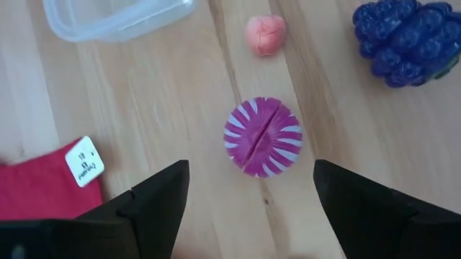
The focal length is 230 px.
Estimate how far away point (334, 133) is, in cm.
17.4
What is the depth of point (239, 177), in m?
0.191
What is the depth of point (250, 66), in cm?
18.8
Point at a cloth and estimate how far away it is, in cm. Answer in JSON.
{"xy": [42, 194], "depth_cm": 23.1}
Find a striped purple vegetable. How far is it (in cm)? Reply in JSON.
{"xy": [263, 133], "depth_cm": 14.5}
